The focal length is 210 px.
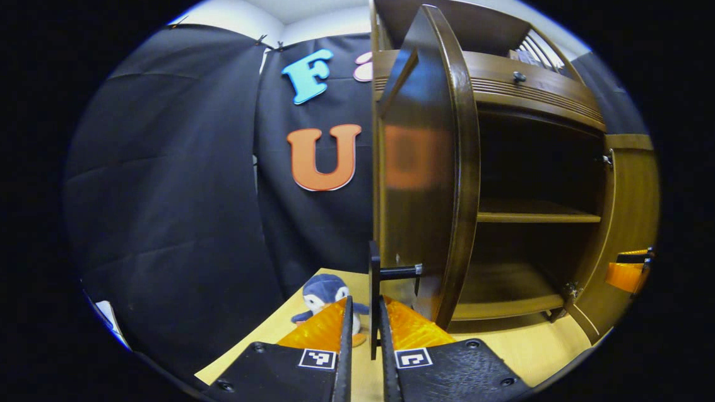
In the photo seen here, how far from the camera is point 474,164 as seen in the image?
0.09m

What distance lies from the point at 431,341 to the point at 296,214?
2.402 feet

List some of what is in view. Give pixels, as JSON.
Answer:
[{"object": "light wooden floor", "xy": [521, 353]}]

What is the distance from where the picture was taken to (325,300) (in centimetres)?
31.6

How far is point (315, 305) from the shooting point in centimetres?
31.6

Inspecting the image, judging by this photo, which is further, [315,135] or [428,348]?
[315,135]

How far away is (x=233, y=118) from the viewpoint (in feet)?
1.89

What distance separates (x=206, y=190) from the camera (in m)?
0.53

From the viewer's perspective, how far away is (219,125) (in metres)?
0.54

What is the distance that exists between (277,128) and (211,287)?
71.3 centimetres

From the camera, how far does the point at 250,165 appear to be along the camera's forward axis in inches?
26.13

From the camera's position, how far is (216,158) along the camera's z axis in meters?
0.55

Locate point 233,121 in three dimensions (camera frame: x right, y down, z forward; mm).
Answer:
(-452, -331, 580)

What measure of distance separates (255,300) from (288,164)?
0.64 metres

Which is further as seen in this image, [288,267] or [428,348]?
[288,267]

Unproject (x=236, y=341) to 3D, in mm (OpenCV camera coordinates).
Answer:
(-541, 667, 540)

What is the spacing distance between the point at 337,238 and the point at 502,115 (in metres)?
0.69

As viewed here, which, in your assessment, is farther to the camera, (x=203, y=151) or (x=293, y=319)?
(x=203, y=151)
